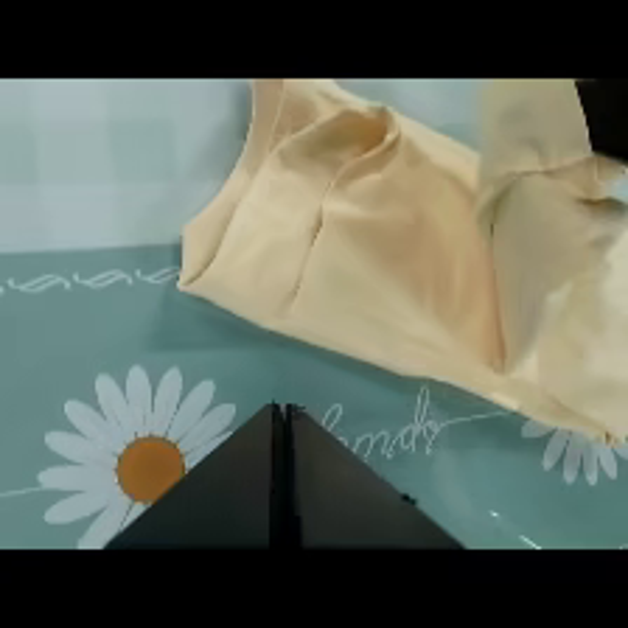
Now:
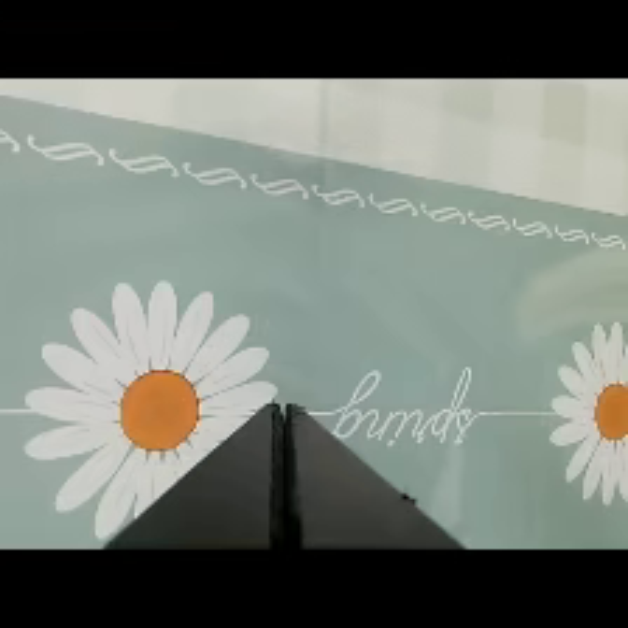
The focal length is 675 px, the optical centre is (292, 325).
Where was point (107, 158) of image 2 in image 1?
[73, 281]
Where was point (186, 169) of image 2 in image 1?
[138, 275]
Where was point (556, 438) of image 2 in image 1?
[528, 432]
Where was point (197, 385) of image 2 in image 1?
[179, 444]
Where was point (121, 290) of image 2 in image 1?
[102, 379]
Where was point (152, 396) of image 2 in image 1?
[142, 459]
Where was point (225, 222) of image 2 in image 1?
[179, 306]
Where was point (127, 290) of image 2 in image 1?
[106, 378]
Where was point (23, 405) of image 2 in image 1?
[37, 483]
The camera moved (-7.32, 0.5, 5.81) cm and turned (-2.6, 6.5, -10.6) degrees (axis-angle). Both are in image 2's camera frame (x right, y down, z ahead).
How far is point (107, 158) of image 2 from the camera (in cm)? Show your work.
Match in image 1: (73, 281)
Lens distortion: small
With the camera's turn undone = (73, 281) rotated by (2.6, -6.5, 10.6) degrees = (-1, 199)
Disparity in x = -1 - 107 = -108 px
Pixels from centre = -1 - 292 = -293 px
Depth = (focal length * move right - pixels from centre * move ahead) / disparity = (675 * (-7.32) - (-293) * 5.81) / (-108) = (-4941 - (-1702.33)) / (-108) = -3238.67 / (-108) = 30.0 cm
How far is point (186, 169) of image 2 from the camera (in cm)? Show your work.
Match in image 1: (138, 275)
Lens distortion: small
With the camera's turn undone = (138, 275) rotated by (2.6, -6.5, 10.6) degrees = (70, 206)
Disparity in x = 70 - 186 = -116 px
Pixels from centre = 70 - 292 = -222 px
Depth = (focal length * move right - pixels from centre * move ahead) / disparity = (675 * (-7.32) - (-222) * 5.81) / (-116) = (-4941 - (-1289.82)) / (-116) = -3651.18 / (-116) = 31.5 cm
